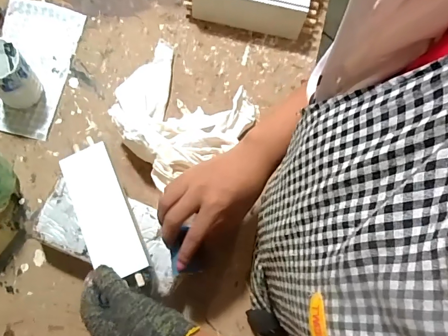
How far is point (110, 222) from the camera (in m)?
0.445
